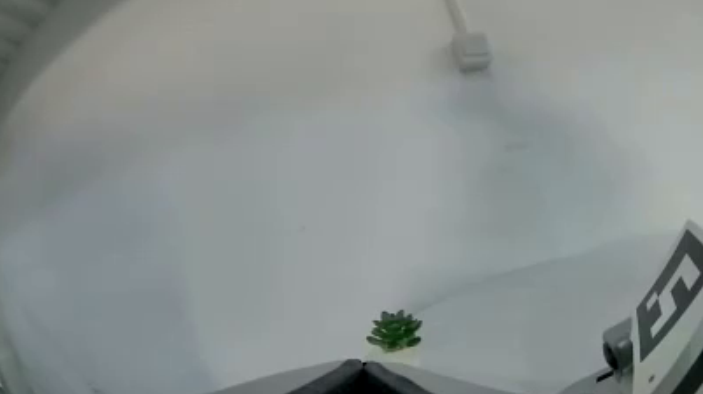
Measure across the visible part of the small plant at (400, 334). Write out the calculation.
Actual size ≈ 6.4 cm
Endpoints: (376, 322), (418, 343)
Size in pixels = sqrt((418 - 376)^2 + (343 - 322)^2) = 47 px
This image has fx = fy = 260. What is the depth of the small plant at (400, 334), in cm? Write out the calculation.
Depth = focal length * actual size / size in pixels = 260 * 6.4 / 47 = 35.4 cm
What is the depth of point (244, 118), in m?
0.667
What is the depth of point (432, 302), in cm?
66.7
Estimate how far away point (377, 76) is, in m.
0.627
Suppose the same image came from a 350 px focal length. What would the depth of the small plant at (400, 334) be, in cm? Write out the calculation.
Depth = focal length * actual size / size in pixels = 350 * 6.4 / 47 = 47.7 cm
